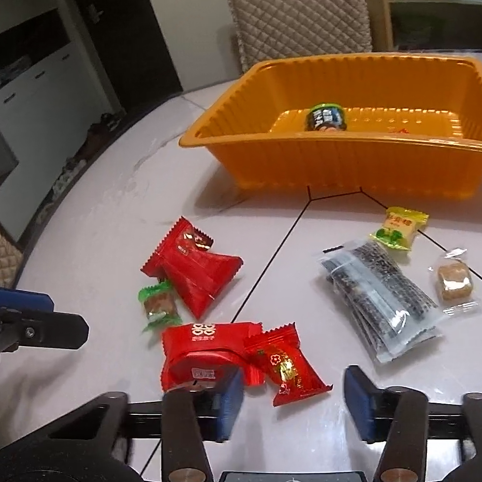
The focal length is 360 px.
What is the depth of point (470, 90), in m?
0.318
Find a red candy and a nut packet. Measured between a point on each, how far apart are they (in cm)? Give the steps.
Red candy: pixel (182, 258), depth ≈ 24.5 cm
Nut packet: pixel (402, 223), depth ≈ 25.1 cm
Gap in the image plane ≈ 15.9 cm
Depth gap = 25.1 − 24.5 = 0.6 cm
Distance = √(gap in the image plane² + depth gap²) = √(15.9² + 0.6²) = 15.9 cm
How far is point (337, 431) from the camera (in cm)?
18.6
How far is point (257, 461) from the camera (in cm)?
18.3
